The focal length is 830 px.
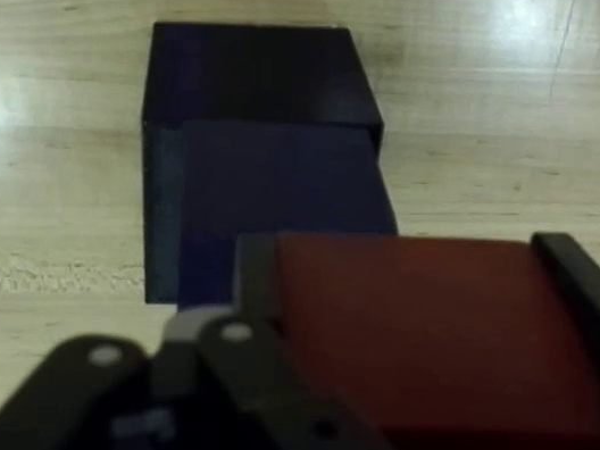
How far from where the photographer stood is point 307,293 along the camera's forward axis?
0.144 m

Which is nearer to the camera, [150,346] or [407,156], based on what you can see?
[407,156]

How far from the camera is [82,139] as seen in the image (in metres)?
0.299

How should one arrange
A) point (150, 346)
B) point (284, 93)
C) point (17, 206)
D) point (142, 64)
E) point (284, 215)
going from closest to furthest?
point (284, 215) < point (284, 93) < point (142, 64) < point (17, 206) < point (150, 346)

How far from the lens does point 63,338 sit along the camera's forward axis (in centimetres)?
35.5

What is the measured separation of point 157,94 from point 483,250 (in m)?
0.113

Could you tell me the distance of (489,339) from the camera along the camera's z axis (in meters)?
0.138

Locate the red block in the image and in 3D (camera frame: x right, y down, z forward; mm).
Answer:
(439,343), at (22, 19, 136)

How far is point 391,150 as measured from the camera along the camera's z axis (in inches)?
12.28

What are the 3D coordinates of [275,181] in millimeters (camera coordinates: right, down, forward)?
(-6, -11, 200)

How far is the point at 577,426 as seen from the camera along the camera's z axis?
12.5 centimetres

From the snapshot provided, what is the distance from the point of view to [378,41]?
28.5 cm

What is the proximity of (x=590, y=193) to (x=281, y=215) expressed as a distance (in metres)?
0.184

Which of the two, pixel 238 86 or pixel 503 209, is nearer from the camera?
pixel 238 86

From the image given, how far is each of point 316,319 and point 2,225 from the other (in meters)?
0.216

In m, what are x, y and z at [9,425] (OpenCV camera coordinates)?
(-0.035, 0.024, 0.100)

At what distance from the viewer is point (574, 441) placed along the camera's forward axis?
0.124m

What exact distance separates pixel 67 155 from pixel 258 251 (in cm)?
17.1
